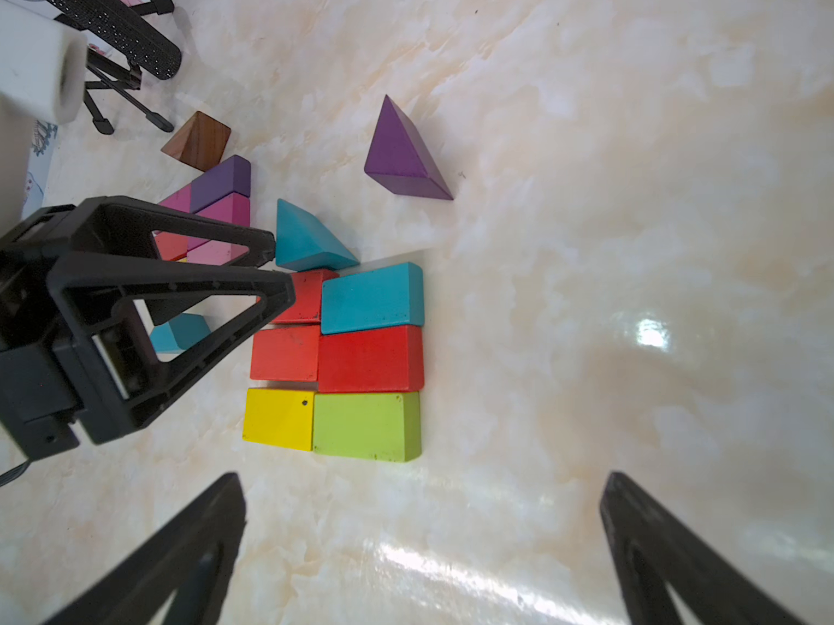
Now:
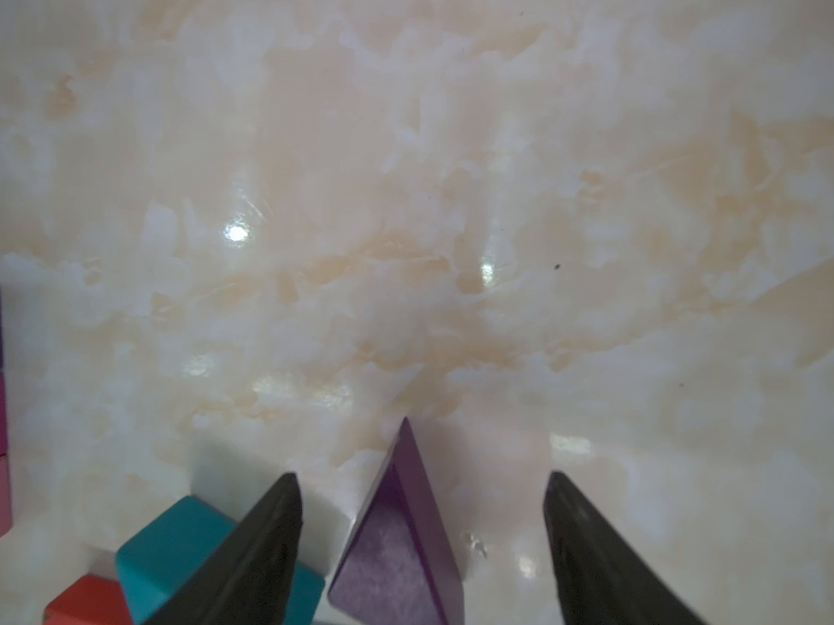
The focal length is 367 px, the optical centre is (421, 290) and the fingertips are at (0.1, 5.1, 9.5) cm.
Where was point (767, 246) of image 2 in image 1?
out of view
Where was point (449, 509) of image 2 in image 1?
[441, 160]
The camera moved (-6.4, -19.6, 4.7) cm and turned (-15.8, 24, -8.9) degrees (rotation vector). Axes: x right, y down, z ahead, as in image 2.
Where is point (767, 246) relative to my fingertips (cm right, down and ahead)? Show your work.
Same point in image 1: out of view, so can't triangulate
Depth ≈ 11.3 cm
Right of the camera ≈ 10.7 cm
Down from the camera ≈ -1.2 cm
From the fingertips = (right, down, depth) − fingertips = (10.7, -1.2, 11.3) − (0.1, 5.1, 9.5) = (10.6, -6.3, 1.8) cm
Between the fingers? no
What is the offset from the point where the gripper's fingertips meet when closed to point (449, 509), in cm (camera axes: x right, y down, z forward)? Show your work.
Same point in image 1: (441, 160)
Lens distortion: small
Without the rotation = (441, 160) rotated by (15.8, -24, 8.9) degrees = (306, 9)
Parallax in y = 9 − 509 = -500 px
Pixels from centre = 9 − 290 = -281 px
Depth = (focal length × move down − pixels from centre × move ahead) ÷ parallax = (367 × (-19.6) − (-281) × 4.7) ÷ (-500) = (-7193.2 − (-1320.7)) ÷ (-500) = -5872.5 ÷ (-500) = 11.7 cm
Right of the camera ≈ 0.9 cm
Down from the camera ≈ 6.5 cm
From the fingertips = (right, down, depth) − fingertips = (0.9, 6.5, 11.7) − (0.1, 5.1, 9.5) = (0.8, 1.4, 2.2) cm
Between the fingers? no
